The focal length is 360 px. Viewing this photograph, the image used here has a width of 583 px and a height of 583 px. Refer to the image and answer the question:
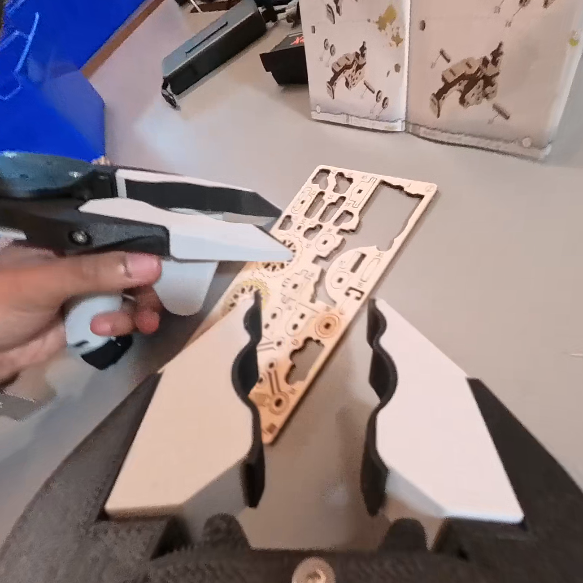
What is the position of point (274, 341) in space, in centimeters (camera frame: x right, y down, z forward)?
(-0.9, 2.9, 20.0)

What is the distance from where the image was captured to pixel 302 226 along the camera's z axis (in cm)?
23.8

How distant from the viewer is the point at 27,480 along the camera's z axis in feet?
0.780

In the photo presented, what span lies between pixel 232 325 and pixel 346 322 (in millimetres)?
85

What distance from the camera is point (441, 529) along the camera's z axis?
5.8 cm

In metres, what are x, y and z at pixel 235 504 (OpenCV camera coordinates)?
(-0.011, 0.043, 0.069)

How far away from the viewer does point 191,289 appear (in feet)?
0.688

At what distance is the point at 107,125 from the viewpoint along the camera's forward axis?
523 mm

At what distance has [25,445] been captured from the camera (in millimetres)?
258

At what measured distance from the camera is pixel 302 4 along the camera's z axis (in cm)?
25.8

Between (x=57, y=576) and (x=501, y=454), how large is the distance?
0.079 metres

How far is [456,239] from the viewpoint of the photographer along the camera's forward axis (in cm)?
18.2

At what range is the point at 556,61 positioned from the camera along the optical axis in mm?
156

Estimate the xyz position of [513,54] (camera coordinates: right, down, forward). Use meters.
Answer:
(0.101, -0.104, 0.169)
